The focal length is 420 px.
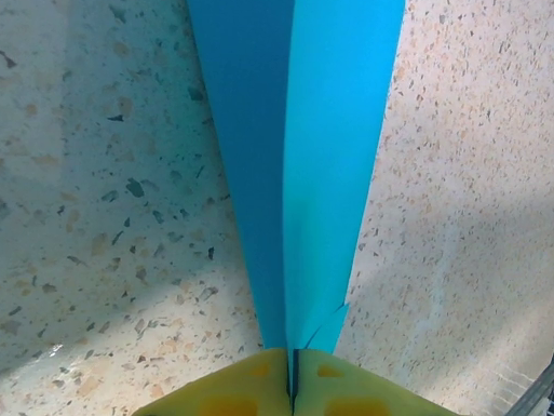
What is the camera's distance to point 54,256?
0.292 ft

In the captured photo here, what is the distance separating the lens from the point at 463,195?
0.721ft

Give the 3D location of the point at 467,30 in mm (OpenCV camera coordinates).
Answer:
(82, -76, 180)

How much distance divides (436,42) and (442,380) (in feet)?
0.701

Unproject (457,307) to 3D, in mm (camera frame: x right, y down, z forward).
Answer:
(112, 62, 256)

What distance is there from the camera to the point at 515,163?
10.27 inches

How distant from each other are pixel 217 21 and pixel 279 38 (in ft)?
0.045

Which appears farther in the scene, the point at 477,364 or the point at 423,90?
the point at 477,364

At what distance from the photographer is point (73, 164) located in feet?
0.286

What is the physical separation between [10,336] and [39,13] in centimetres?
6.4

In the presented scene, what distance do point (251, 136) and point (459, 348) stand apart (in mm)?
247

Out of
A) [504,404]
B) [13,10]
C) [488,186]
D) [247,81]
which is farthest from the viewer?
[504,404]

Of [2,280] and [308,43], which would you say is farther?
[308,43]

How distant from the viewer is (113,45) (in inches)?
3.42

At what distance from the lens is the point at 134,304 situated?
0.105 meters

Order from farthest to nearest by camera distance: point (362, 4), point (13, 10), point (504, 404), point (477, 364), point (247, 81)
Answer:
point (504, 404) → point (477, 364) → point (362, 4) → point (247, 81) → point (13, 10)

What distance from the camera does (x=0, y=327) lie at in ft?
0.280

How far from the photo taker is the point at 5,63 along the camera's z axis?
75mm

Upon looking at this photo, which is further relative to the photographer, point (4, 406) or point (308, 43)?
point (308, 43)

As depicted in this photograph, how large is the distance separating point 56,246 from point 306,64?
2.91 inches

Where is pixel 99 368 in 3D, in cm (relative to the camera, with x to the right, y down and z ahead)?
(-4.3, 3.9, 10.2)

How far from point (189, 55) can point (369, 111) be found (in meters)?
0.066

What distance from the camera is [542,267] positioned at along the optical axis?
0.377 metres
